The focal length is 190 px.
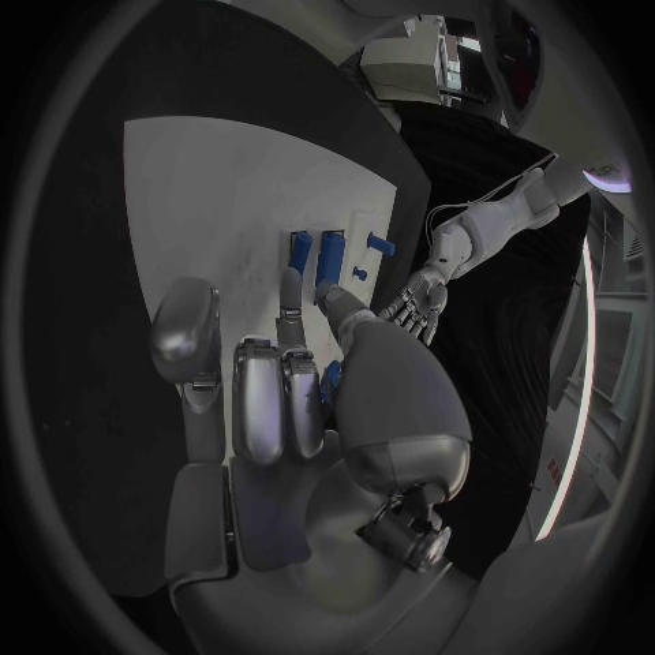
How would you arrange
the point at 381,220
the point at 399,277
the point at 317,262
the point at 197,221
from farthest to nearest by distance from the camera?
1. the point at 399,277
2. the point at 381,220
3. the point at 317,262
4. the point at 197,221

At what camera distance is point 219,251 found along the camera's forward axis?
0.390ft

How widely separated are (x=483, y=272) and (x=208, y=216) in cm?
130.5

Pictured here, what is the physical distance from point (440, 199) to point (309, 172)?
4.523ft

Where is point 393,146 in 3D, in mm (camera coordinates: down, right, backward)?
(-262, 128, -259)

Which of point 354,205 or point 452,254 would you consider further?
point 452,254

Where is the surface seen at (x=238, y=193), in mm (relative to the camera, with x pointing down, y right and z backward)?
(-79, -62, -113)

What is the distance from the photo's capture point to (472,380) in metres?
0.824

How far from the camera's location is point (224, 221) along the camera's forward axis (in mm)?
114

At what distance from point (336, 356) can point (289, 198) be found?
26.5 cm

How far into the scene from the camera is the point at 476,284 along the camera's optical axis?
0.871 meters

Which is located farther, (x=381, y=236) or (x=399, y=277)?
(x=399, y=277)

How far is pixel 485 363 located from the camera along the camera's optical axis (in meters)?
0.828

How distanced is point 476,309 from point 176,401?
129.0 cm

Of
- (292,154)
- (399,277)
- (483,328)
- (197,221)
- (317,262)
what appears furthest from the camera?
(483,328)

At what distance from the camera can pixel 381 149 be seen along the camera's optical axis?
235 millimetres

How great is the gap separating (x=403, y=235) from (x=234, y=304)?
0.465m

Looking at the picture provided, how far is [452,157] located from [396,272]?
1.147 m

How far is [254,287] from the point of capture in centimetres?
15.7

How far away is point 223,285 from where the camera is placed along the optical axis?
132 mm

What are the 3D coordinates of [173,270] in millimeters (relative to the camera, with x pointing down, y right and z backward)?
(-30, -99, -96)

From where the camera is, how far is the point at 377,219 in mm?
293

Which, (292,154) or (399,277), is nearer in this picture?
(292,154)
